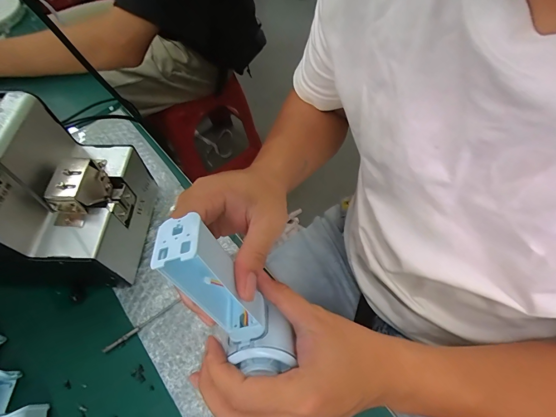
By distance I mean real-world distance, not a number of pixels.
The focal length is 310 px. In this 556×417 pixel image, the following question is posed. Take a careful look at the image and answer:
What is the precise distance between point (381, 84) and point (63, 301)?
0.361m

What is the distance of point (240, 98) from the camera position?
3.443 ft

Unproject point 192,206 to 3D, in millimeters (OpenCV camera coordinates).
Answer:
(-55, -2, 205)

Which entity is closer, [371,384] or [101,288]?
[371,384]

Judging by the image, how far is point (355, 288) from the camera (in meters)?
0.429

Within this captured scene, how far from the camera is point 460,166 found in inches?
9.33

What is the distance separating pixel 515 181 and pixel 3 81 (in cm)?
71.5

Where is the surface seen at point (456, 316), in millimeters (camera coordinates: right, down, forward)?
(185, 112, 326)

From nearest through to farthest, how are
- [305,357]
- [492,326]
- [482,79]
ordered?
[482,79]
[305,357]
[492,326]

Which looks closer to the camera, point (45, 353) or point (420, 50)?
point (420, 50)

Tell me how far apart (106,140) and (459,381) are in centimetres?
47.6

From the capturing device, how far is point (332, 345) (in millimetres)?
221

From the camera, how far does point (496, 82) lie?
0.575 feet

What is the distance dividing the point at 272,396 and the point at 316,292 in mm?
279

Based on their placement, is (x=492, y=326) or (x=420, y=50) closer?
(x=420, y=50)

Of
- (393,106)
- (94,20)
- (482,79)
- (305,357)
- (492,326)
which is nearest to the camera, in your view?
(482,79)

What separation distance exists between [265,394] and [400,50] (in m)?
0.253

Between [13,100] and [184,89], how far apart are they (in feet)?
2.121

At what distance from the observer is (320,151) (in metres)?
0.359

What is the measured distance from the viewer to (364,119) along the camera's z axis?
12.01 inches

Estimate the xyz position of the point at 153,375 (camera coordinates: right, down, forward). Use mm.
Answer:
(-111, 149, 282)

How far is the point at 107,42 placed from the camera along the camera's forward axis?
48.7 cm

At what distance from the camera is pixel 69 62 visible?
20.92 inches
